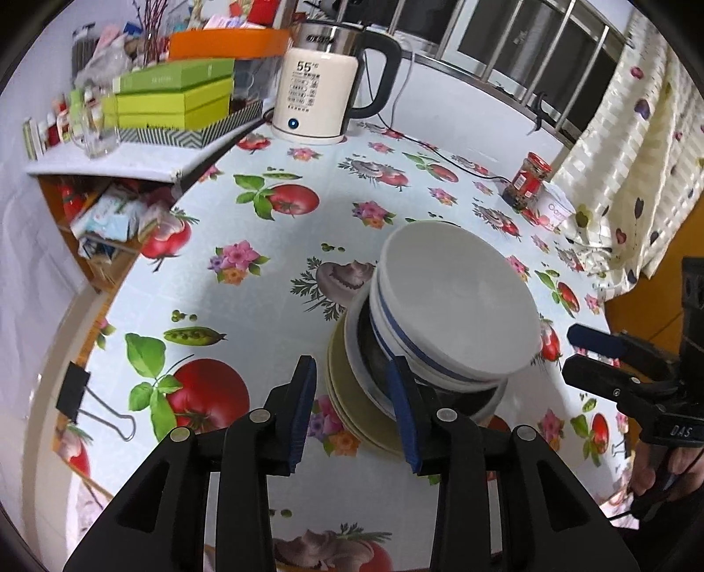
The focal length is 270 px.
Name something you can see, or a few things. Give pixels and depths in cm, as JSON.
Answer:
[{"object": "cream electric kettle", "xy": [317, 97], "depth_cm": 35.8}, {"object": "tabletop", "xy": [273, 282], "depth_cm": 24.5}, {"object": "olive-green ceramic plates", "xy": [348, 396], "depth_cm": 17.4}]

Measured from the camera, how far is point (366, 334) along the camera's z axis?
16.6 centimetres

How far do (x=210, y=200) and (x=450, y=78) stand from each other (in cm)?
67.8

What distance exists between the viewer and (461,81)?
512 millimetres

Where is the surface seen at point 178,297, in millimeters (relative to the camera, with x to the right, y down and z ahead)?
(-155, 2, 210)

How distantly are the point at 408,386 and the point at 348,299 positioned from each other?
0.542 ft

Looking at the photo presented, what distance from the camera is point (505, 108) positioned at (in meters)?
0.535

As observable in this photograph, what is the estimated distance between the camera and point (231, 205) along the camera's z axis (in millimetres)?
291

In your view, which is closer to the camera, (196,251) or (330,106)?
(196,251)

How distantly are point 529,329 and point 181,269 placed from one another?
0.289 m

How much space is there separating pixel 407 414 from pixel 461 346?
49 millimetres

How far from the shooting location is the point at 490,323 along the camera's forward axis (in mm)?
131

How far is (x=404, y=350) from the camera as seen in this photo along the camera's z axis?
0.126 meters

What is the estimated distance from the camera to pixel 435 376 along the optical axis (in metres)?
0.125

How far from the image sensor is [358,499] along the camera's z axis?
0.156 meters

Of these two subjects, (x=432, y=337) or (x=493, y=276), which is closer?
(x=432, y=337)

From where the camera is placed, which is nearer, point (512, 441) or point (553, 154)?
point (512, 441)

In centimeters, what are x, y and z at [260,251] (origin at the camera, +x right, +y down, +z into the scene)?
(-9.1, -4.5, 26.3)
